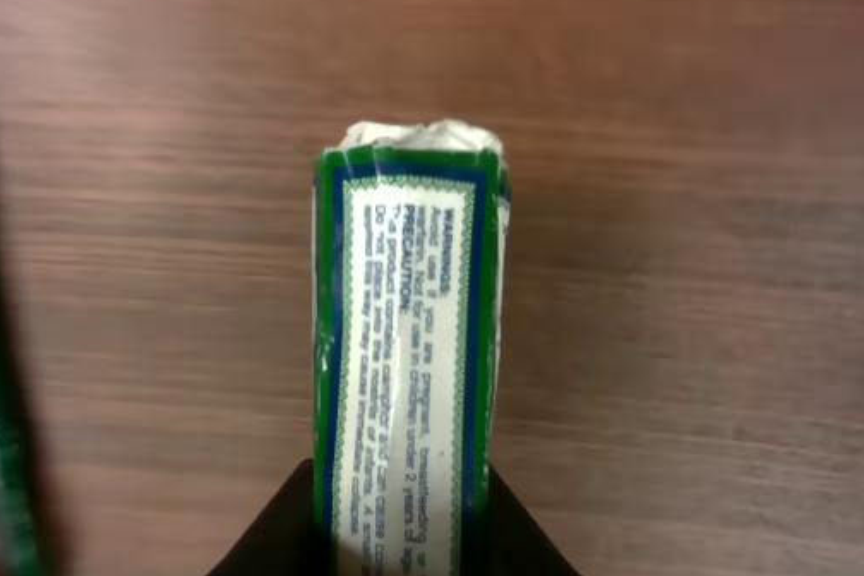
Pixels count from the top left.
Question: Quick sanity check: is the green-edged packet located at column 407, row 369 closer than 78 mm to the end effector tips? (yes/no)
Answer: yes

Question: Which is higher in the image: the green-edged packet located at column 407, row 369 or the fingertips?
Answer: the green-edged packet located at column 407, row 369

